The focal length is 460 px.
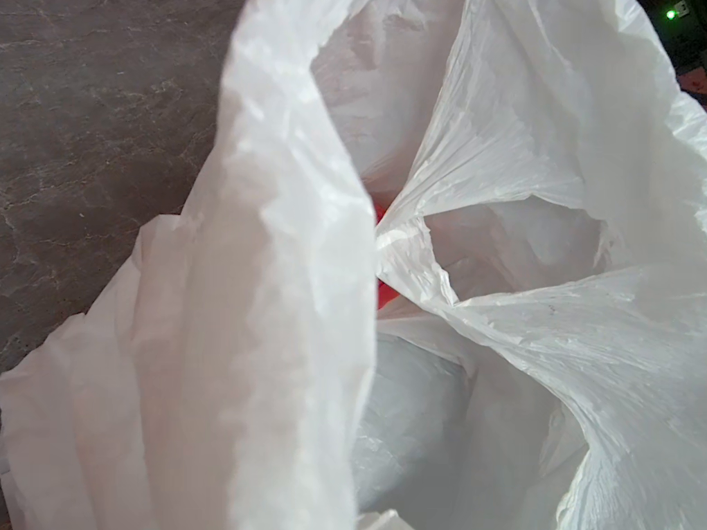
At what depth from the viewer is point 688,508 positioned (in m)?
0.180

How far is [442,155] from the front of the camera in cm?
19.7

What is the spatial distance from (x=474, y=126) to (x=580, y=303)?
0.074 metres

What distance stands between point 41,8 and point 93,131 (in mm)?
159

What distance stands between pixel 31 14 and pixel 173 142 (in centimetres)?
18.8

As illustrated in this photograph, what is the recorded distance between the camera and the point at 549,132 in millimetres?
195

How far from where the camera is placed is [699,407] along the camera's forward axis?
0.185 metres

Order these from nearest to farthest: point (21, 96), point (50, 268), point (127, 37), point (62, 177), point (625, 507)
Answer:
1. point (625, 507)
2. point (50, 268)
3. point (62, 177)
4. point (21, 96)
5. point (127, 37)

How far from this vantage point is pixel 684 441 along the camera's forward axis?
18.4 cm

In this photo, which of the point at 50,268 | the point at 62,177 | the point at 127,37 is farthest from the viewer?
the point at 127,37

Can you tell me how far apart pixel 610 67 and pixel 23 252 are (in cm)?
32.8

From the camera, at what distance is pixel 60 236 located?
29.8cm

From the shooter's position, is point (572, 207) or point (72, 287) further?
point (72, 287)

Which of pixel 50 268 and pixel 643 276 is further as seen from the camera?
pixel 50 268

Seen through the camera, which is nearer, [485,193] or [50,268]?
[485,193]

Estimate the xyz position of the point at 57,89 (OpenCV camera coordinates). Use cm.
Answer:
(-25.4, -14.2, 36.4)

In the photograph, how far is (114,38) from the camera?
425 mm

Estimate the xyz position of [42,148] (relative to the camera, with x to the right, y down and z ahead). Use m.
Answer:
(-0.243, -0.086, 0.328)

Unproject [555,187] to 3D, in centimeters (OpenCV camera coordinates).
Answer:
(7.7, -2.9, 20.6)

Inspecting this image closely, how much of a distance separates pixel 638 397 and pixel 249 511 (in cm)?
16.7

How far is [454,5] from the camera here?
178 mm

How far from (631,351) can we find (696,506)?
0.051 metres

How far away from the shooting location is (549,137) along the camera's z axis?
0.197 metres
